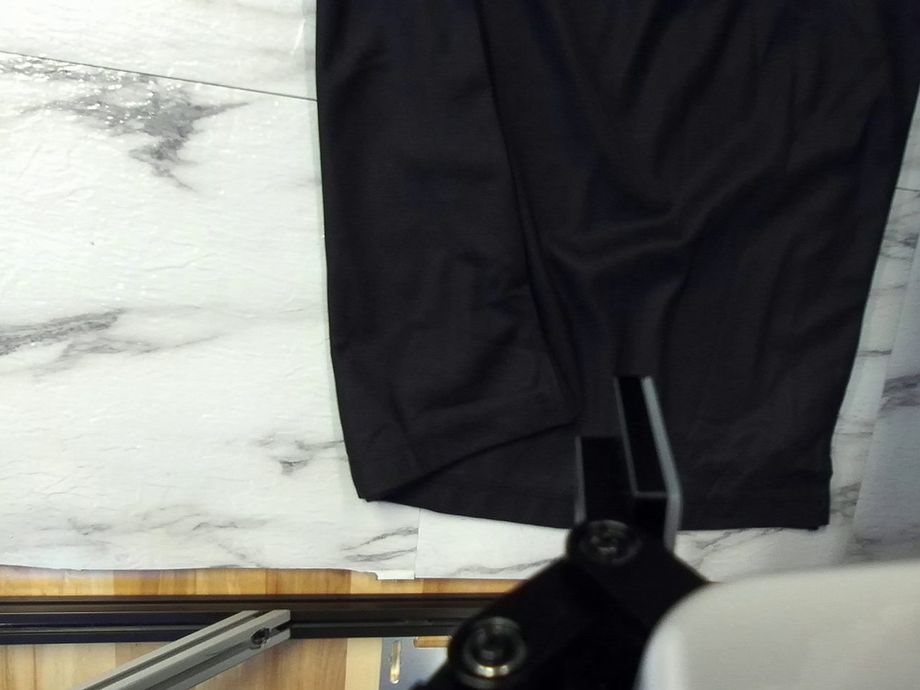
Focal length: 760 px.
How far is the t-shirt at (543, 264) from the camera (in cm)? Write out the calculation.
Actual span ≈ 34.0 cm
Edge pixels: (327, 264), (874, 264)
Apparent span = 874 - 327 = 547 px
Depth = focal length * actual span / apparent span = 760 * 34.0 / 547 = 47.2 cm
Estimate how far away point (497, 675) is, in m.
0.092
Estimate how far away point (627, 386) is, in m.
0.137
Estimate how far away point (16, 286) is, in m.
0.393
